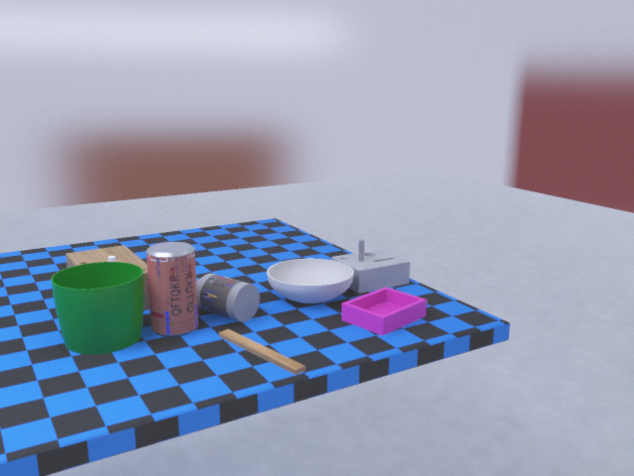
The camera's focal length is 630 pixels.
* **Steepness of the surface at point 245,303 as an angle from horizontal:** 90 deg
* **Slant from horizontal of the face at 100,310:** 87 deg
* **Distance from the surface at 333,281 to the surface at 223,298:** 9 in
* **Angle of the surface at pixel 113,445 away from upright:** 0 deg
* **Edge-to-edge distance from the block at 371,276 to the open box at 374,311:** 2 in
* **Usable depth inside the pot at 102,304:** 4 in
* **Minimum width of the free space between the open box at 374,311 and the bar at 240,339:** 6 in
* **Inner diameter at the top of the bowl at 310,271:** 5 in
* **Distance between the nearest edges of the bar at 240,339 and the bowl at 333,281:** 5 in
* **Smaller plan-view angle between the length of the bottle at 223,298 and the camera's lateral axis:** 36 deg
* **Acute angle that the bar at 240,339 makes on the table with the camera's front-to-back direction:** 45 deg
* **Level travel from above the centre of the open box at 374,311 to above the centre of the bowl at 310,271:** 6 in
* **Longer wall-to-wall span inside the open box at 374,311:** 4 in
